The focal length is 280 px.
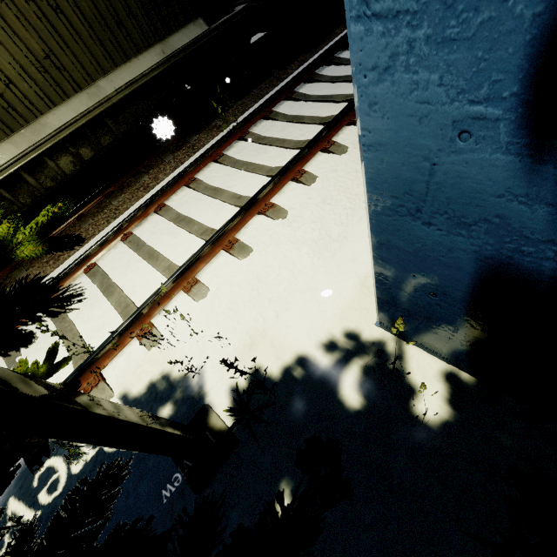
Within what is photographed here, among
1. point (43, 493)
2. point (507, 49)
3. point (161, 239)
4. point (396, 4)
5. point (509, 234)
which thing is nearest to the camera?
point (507, 49)

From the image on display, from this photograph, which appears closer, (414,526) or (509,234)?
(509,234)

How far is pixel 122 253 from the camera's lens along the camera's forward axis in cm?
465

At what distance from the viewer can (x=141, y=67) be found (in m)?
5.61

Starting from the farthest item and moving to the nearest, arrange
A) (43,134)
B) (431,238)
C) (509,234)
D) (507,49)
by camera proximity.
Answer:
(43,134)
(431,238)
(509,234)
(507,49)

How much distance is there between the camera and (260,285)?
3.37 meters

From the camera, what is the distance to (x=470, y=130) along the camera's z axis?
3.10ft

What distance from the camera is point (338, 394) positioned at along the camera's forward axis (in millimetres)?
2461

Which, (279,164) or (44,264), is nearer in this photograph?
(279,164)

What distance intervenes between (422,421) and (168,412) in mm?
2315

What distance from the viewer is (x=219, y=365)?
296 cm

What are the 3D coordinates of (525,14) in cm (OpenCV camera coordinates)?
(60, -65, 68)

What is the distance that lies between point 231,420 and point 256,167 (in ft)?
13.1

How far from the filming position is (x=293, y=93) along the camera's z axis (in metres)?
6.07

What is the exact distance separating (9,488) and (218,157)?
5350 mm

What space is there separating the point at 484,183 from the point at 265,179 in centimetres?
392

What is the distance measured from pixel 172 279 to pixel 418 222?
2.92 m

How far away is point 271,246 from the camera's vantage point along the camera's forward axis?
3625mm

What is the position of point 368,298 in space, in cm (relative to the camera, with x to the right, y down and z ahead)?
(94, 21, 291)

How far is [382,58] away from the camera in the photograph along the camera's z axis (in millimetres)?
955

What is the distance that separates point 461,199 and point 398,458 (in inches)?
74.9

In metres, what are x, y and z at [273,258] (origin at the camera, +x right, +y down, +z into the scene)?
(-0.06, -0.26, 3.52)

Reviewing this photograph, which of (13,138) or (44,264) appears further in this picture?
(44,264)
